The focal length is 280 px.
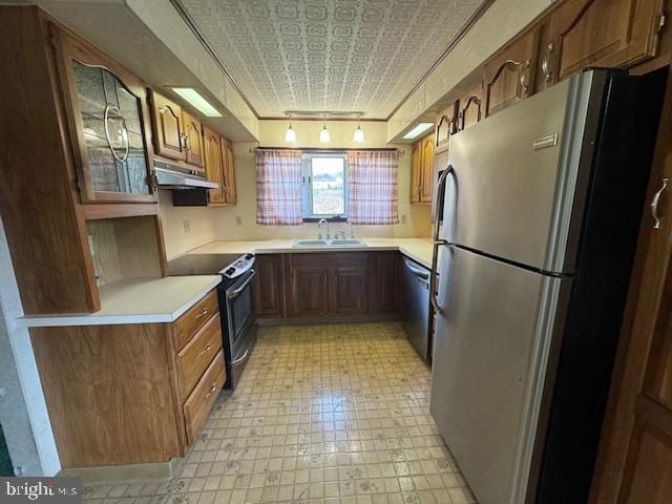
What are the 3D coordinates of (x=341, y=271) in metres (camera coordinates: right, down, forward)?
(0.06, 0.22, 3.14)

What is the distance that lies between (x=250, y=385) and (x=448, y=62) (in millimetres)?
2729

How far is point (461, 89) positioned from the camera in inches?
75.6

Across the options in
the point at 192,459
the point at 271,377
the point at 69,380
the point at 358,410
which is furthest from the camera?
the point at 271,377

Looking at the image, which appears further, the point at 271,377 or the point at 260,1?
the point at 271,377

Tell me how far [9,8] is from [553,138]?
1.92 meters

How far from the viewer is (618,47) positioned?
910 mm

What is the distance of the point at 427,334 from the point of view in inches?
92.1

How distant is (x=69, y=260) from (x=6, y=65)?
0.76 m

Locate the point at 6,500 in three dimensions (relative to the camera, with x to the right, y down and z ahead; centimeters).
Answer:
(-130, 98, 112)

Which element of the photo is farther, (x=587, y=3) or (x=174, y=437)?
(x=174, y=437)

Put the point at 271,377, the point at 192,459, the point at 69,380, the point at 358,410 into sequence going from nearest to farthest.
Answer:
the point at 69,380 < the point at 192,459 < the point at 358,410 < the point at 271,377

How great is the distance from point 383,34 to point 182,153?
1.59 metres

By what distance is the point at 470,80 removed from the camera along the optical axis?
179 centimetres

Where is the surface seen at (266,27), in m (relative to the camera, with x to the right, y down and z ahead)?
(-0.40, -1.28, 1.62)

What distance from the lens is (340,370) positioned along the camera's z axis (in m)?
2.40

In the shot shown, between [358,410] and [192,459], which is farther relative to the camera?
[358,410]

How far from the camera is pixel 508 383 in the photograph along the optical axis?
1.04 m

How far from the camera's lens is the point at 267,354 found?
8.70 feet

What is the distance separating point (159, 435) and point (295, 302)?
184 cm

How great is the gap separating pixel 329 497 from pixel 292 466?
256 millimetres

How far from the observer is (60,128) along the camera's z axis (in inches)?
43.8

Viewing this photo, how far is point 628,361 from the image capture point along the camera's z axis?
870 millimetres
